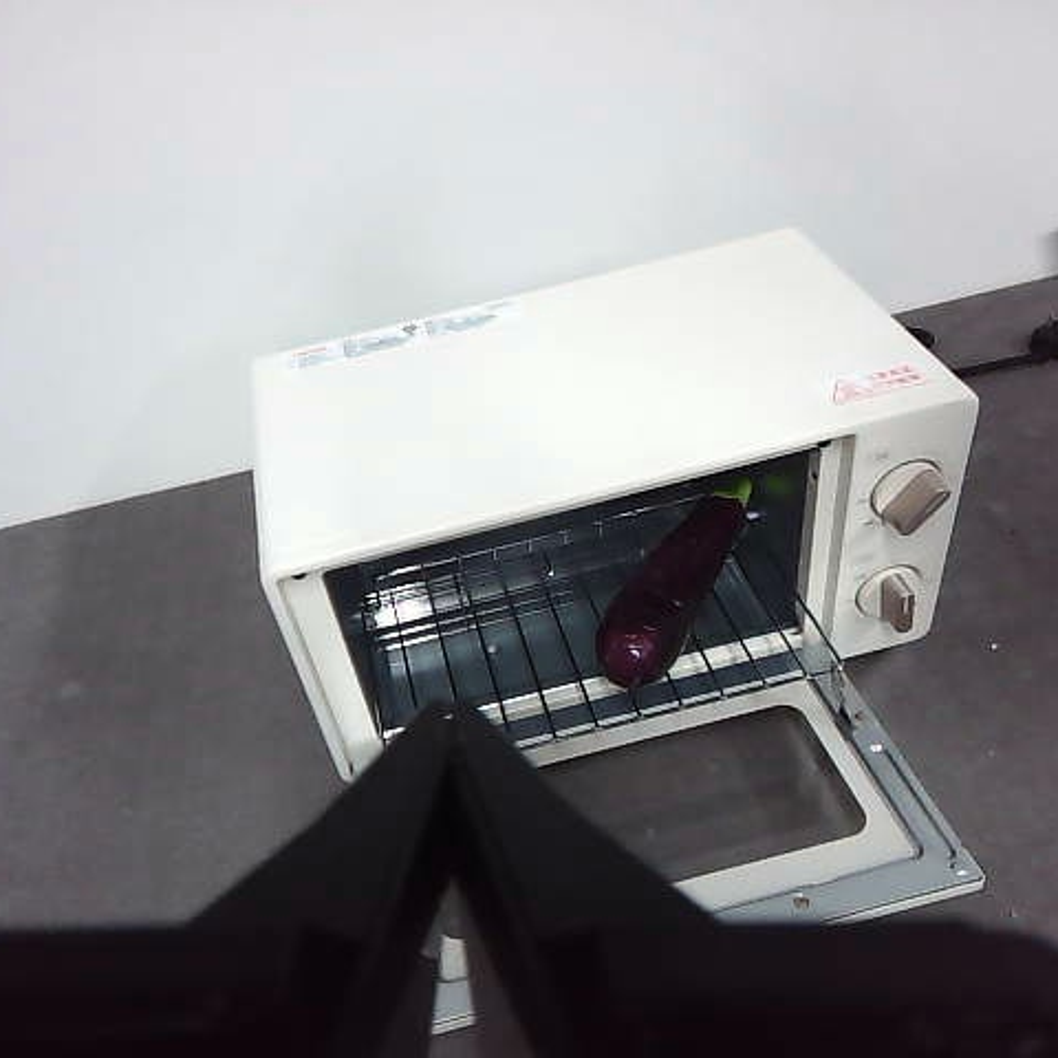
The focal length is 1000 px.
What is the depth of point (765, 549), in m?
0.625
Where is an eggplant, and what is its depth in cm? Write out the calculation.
Location: (644, 627)
Opposite edges: (642, 562), (705, 594)
Span in the image = sqrt((705 - 642)^2 + (594 - 562)^2) = 71 px
Actual span ≈ 3.8 cm
Distance from the camera = focal length * actual span / span in the image = 1000 * 3.8 / 71 = 53.5 cm
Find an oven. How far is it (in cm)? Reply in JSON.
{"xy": [472, 472], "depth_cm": 50.7}
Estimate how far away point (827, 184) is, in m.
0.838
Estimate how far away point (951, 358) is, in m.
0.856
